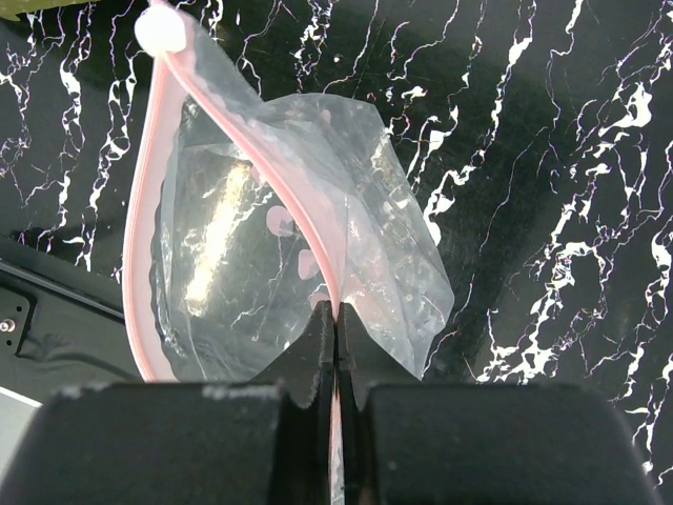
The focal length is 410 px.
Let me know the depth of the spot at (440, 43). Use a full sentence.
The estimated depth of the spot at (440, 43) from the camera is 384 mm.
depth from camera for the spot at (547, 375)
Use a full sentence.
The camera is separated from the spot at (547, 375) by 416 mm.
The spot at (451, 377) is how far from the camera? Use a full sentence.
The distance between the lens and the spot at (451, 377) is 422 mm.
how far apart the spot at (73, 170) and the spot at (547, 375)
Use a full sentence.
Going straight from the spot at (73, 170) to the spot at (547, 375) covers 529 mm.
